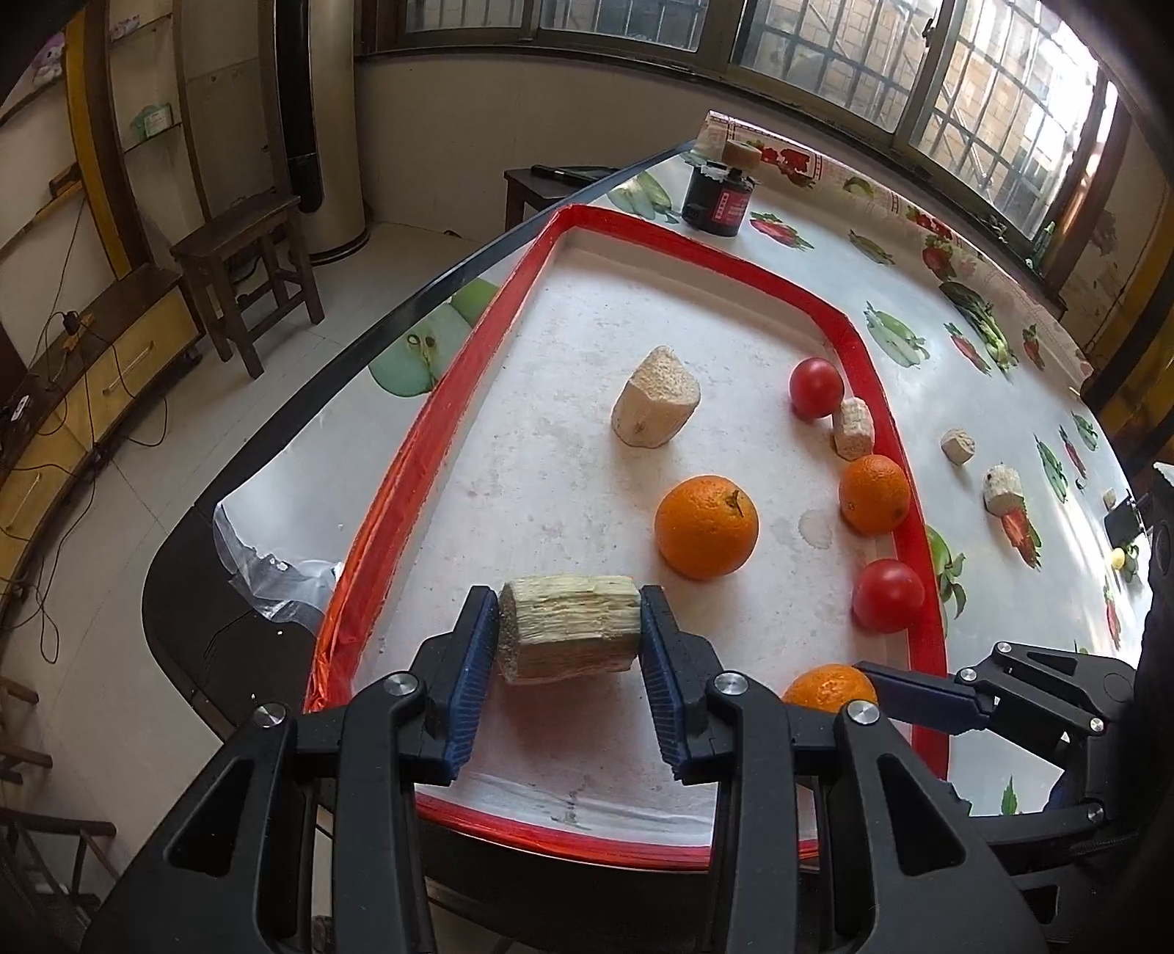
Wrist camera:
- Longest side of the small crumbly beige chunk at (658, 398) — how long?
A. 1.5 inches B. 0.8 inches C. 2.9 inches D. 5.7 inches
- A
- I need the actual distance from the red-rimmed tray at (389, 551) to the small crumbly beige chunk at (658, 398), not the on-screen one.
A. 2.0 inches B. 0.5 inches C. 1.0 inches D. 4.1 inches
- D
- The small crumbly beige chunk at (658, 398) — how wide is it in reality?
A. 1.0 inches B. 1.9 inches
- A
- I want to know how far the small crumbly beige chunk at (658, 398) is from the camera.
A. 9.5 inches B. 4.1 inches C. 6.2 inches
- C
